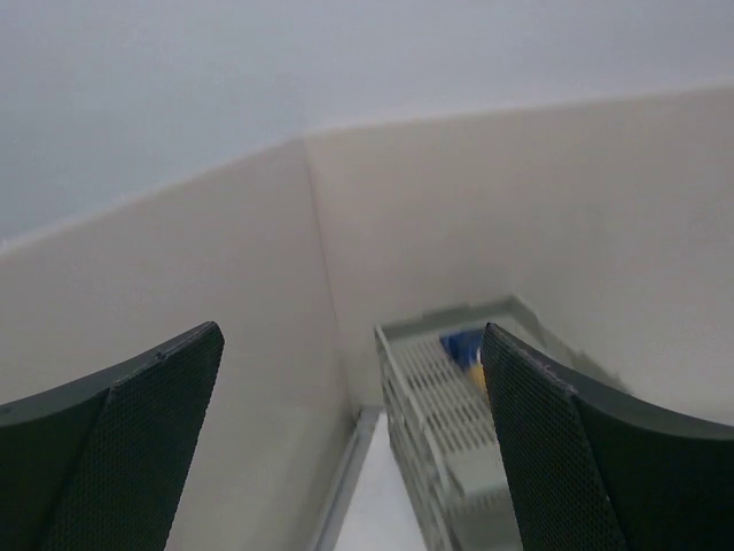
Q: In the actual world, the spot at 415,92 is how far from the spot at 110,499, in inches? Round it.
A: 27 in
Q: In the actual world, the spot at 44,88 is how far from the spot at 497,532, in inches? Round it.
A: 40 in
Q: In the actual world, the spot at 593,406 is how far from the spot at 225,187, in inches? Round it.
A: 19 in
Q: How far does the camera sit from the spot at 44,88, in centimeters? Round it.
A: 80 cm
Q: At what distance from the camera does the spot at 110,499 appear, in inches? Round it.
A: 3 in
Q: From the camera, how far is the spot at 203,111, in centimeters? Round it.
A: 76 cm
